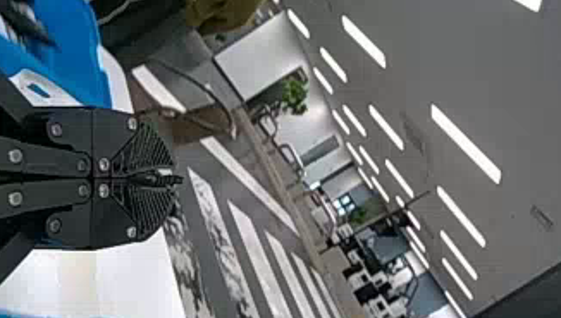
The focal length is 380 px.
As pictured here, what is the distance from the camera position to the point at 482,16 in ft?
9.569

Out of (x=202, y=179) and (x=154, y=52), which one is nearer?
(x=154, y=52)

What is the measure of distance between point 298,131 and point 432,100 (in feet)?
12.783

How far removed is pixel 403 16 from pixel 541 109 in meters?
1.956

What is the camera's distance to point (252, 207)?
4879 mm

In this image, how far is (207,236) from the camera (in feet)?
9.612

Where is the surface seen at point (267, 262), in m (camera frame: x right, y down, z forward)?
(-0.137, 1.119, 4.008)

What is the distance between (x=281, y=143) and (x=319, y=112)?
3.519ft

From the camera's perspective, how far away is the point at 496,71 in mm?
3125

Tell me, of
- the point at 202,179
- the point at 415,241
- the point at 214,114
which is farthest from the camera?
the point at 415,241

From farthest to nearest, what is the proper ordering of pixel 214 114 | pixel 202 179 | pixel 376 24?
pixel 376 24, pixel 202 179, pixel 214 114

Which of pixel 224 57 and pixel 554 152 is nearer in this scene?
pixel 554 152

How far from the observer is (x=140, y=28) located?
1.439 meters

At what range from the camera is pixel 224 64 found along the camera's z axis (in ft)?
29.314

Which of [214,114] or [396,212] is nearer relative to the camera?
[214,114]

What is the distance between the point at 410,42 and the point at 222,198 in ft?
9.312

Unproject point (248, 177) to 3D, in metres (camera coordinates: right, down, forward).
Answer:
(-0.494, 0.301, 5.899)

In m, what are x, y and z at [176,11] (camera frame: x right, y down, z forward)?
(-0.388, -0.553, 1.434)

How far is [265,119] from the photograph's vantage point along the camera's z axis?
8.279m

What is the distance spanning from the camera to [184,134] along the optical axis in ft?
6.715

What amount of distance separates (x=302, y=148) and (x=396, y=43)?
12.520 ft

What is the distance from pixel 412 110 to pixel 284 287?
3291mm

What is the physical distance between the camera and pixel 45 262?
36.4 cm
